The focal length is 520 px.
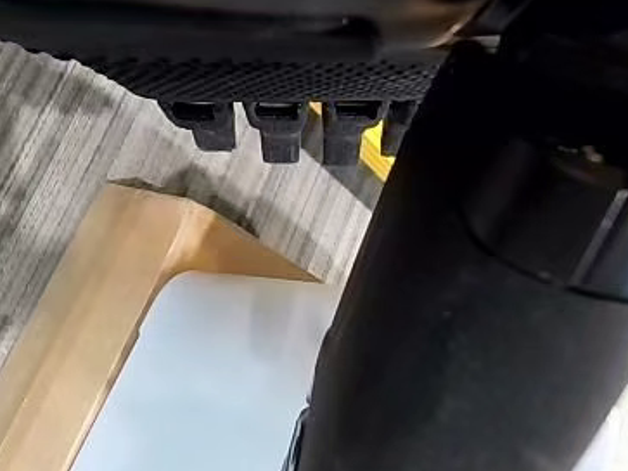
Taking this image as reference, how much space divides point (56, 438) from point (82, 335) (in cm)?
8.5

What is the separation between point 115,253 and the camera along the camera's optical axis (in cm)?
50.5

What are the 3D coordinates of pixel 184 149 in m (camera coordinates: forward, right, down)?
(0.637, -0.159, -0.106)

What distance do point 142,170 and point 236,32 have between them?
22.73 inches

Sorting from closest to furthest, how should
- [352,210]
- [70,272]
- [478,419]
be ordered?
1. [478,419]
2. [70,272]
3. [352,210]

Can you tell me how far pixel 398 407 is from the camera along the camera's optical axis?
83 mm

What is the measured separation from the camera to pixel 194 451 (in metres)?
0.358

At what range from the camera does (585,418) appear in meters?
0.073

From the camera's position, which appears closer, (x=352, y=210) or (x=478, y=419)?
(x=478, y=419)

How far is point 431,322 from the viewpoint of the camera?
0.076 metres

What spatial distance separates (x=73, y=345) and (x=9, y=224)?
0.139 metres

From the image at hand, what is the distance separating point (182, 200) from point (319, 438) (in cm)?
41.0

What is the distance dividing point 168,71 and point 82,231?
51.2 cm

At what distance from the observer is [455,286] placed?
72mm

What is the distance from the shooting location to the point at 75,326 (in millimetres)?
496

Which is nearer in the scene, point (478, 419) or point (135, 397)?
point (478, 419)

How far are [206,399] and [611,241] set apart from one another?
0.345 m

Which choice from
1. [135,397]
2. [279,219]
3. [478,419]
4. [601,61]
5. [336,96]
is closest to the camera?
[601,61]

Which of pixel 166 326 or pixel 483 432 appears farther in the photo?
pixel 166 326

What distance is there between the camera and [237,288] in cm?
39.5

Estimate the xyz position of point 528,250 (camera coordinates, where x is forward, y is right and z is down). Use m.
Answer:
(0.065, 0.026, 0.002)

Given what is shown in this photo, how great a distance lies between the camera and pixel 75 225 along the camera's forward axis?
1.839 ft

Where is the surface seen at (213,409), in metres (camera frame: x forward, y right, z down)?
(0.362, -0.067, 0.115)
